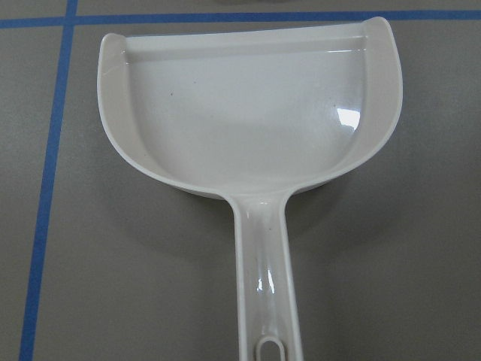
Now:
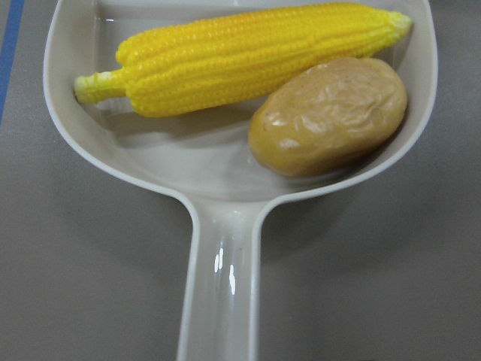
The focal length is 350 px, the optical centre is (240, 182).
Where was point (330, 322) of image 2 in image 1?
[336, 296]
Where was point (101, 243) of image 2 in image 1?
[147, 243]
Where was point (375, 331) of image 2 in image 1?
[373, 301]
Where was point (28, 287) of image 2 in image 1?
[90, 282]
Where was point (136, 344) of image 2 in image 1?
[181, 323]
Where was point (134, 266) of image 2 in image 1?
[176, 260]
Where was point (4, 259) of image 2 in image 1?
[69, 261]
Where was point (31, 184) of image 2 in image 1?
[86, 199]
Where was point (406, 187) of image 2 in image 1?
[390, 184]
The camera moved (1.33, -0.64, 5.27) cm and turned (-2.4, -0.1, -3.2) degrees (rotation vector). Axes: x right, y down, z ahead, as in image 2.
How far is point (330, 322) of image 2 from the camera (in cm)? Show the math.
In image 1: (336, 296)
Lens distortion: small
Without the rotation = (336, 296) rotated by (2.4, 0.1, 3.2) degrees = (329, 285)
Shift in y = 285 − 322 = -37 px
Pixels from centre = 285 − 182 = 103 px
Depth = (focal length × move down − pixels from centre × move ahead) ÷ shift = (350 × (-0.64) − 103 × 5.27) ÷ (-37) = (-224 − 542.81) ÷ (-37) = -766.81 ÷ (-37) = 20.7 cm
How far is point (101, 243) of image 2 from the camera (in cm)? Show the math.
In image 1: (147, 243)
Lens distortion: small
Without the rotation = (147, 243) rotated by (2.4, 0.1, 3.2) degrees = (145, 223)
Shift in x = 145 − 101 = 44 px
Pixels from centre = 145 − 240 = -95 px
Depth = (focal length × move right − pixels from centre × move ahead) ÷ shift = (350 × 1.33 − (-95) × 5.27) ÷ 44 = (465.5 − (-500.65)) ÷ 44 = 966.15 ÷ 44 = 22.0 cm
